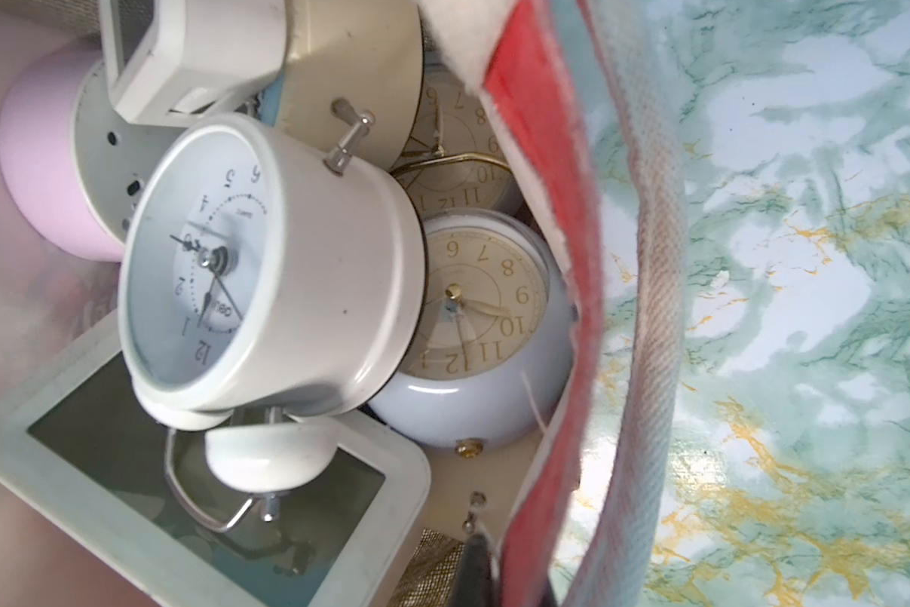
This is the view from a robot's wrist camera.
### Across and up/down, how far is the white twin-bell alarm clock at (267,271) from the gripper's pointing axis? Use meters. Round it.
Left 0.05 m; up 0.03 m.

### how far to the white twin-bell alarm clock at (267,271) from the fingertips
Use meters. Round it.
0.08 m.

